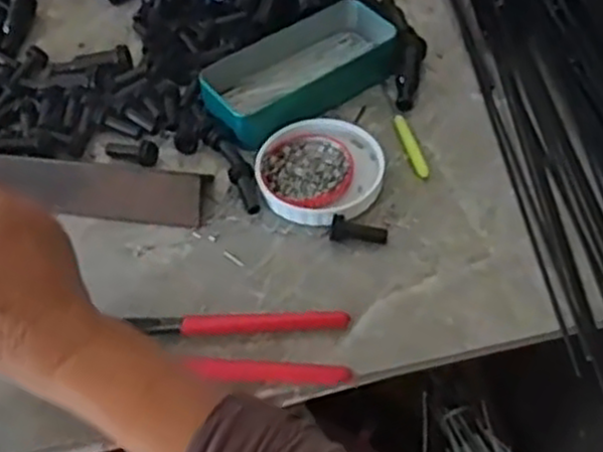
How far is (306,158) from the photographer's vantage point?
1.829 ft

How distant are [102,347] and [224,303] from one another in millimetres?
157

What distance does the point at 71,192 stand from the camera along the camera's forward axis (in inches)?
21.07

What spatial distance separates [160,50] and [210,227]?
199 millimetres

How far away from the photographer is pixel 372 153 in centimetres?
56.1

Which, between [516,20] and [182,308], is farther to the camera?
[516,20]

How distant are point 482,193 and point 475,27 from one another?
0.194 meters

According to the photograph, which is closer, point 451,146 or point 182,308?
point 182,308

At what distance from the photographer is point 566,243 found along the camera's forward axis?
0.504m

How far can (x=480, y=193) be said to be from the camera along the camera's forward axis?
0.541 meters

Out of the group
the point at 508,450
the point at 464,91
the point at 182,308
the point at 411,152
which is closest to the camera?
the point at 182,308

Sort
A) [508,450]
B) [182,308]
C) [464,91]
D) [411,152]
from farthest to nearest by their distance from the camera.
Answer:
1. [508,450]
2. [464,91]
3. [411,152]
4. [182,308]

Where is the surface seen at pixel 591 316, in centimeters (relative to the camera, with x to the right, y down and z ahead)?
(18.0, 5.6, 47.0)

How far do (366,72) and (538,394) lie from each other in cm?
74.0

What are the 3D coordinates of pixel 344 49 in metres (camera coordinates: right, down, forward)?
(0.037, -0.150, 0.651)

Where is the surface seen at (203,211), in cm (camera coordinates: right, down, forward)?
(-6.9, -1.0, 53.7)

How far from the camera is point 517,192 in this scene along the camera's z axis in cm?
53.9

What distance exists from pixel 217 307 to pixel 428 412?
83.3cm

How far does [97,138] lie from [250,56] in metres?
0.137

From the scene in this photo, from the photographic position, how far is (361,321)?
476mm

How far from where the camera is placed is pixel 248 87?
2.030 ft

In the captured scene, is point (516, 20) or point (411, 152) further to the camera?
point (516, 20)

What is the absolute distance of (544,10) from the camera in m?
0.630
